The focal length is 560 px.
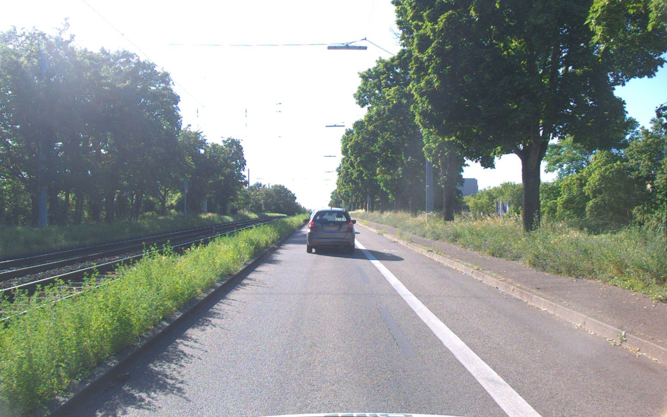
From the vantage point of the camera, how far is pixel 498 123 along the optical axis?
53.8ft

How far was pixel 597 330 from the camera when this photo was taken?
24.7ft

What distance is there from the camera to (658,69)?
19.1m

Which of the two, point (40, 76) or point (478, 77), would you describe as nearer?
point (478, 77)

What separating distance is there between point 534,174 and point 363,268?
25.2 feet

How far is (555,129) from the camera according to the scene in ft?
53.7

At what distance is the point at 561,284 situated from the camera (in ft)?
35.2

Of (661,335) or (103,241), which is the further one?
(103,241)

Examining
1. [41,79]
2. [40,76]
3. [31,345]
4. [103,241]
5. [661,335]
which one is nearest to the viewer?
[31,345]

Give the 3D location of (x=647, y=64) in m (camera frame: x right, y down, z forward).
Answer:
(10.82, -4.69, 19.65)

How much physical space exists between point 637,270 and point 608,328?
349 cm

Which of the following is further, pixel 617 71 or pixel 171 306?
pixel 617 71

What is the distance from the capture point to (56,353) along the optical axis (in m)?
3.75

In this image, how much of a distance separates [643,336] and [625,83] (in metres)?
13.3

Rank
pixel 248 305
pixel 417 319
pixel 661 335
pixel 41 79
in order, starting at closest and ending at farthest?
pixel 661 335, pixel 417 319, pixel 248 305, pixel 41 79

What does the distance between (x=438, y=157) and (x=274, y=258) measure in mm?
17299

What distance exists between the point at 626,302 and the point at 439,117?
10500 mm

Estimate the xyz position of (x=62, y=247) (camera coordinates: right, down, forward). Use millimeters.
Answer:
(-10170, 1488, 20638)

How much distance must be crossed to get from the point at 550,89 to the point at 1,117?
3213cm

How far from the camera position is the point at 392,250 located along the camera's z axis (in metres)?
21.1

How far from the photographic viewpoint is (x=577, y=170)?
62.9m

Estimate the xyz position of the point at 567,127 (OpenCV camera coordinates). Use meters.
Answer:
(6.70, -2.17, 16.44)

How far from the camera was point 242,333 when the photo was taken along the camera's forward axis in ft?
22.6
